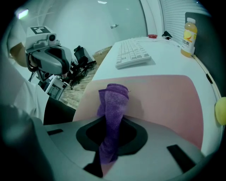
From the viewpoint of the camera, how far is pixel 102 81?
0.661 ft

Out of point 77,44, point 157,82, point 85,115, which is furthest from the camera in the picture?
point 77,44

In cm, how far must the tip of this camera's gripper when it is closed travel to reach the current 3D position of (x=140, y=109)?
6.6

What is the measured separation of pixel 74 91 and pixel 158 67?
217.7cm

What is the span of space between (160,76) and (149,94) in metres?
0.07

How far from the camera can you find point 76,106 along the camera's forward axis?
4.126 ft

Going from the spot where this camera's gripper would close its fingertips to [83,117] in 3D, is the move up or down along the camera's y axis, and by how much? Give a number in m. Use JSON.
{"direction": "down", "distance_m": 0.037}

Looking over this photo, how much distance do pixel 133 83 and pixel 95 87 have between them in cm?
13.6

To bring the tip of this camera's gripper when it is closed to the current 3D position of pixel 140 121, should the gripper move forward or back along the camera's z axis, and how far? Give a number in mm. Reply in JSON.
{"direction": "back", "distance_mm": 39}

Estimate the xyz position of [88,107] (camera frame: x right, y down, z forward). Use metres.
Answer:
(-0.081, 0.060, 0.158)

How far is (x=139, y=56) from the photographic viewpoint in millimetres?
158

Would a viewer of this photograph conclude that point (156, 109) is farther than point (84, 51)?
No

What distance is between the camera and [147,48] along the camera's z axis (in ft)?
0.76

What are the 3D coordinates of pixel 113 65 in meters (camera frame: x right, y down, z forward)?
(0.000, -0.113, 0.237)

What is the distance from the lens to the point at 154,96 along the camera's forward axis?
10.9 cm

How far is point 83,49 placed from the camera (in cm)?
169.3

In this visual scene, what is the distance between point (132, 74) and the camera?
0.17m

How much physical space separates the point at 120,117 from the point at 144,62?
210 mm

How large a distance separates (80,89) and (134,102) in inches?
71.52

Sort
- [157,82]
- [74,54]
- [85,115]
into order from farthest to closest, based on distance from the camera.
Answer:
[74,54] → [85,115] → [157,82]

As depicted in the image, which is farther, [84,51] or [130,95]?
[84,51]

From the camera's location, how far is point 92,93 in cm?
18.5

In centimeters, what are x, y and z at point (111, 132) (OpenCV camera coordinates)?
(-0.4, 7.2, 7.6)

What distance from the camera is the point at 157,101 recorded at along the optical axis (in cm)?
10.0

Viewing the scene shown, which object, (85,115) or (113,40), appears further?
(113,40)

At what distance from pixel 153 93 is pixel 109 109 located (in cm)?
11.0

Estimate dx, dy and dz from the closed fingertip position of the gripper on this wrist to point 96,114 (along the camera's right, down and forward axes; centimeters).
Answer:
(-4.2, 1.7, 3.1)
